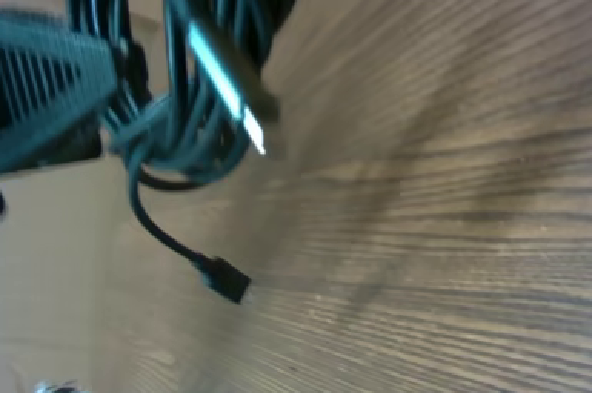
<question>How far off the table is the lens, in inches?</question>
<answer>7 in</answer>
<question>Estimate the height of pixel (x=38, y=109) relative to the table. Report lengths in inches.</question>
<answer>7 in</answer>
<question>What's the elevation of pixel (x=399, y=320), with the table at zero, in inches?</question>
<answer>0 in</answer>
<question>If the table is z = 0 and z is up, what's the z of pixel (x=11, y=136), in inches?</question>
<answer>7 in</answer>
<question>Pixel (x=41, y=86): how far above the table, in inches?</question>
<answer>7 in</answer>
